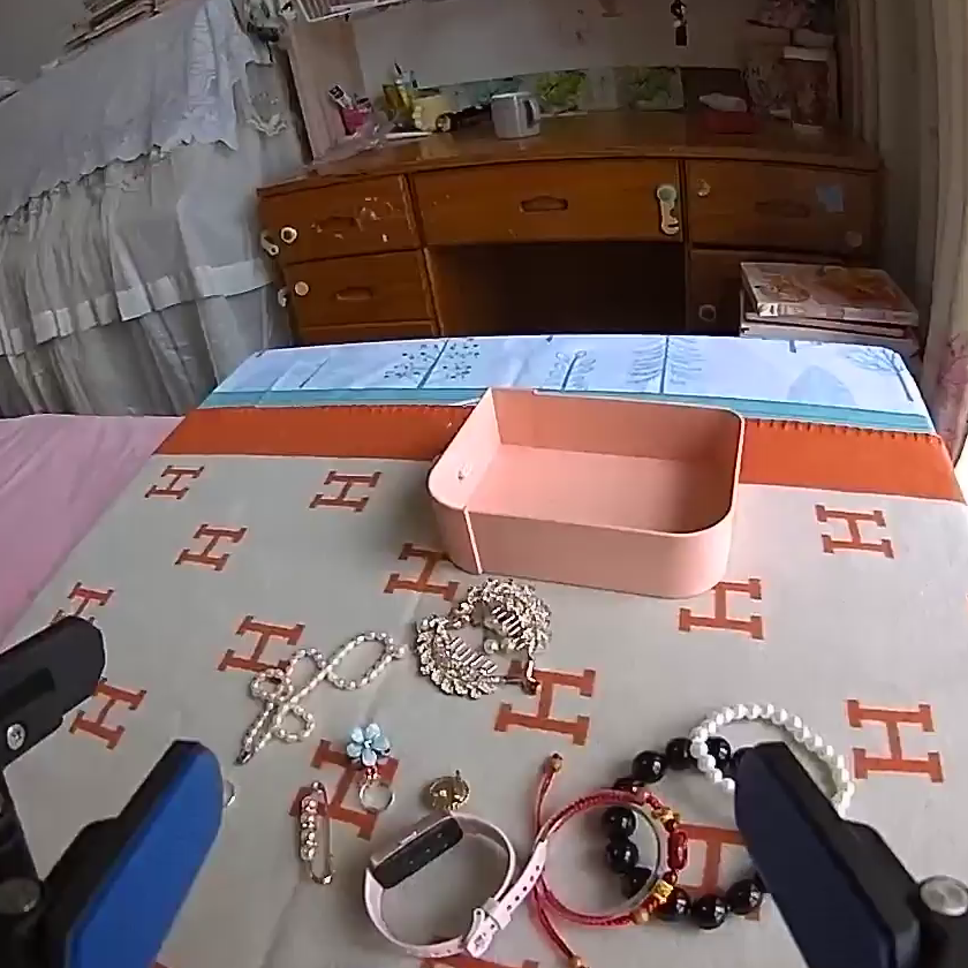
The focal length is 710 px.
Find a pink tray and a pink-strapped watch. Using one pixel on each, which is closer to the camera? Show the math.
Pink tray: at (613, 494), depth ~ 45.0 cm
Pink-strapped watch: at (440, 833), depth ~ 28.1 cm
Comparison: 28.1 < 45.0
Closer to the camera: pink-strapped watch
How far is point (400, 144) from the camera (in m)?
1.349
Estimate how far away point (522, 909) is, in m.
0.266
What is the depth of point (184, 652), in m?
0.410
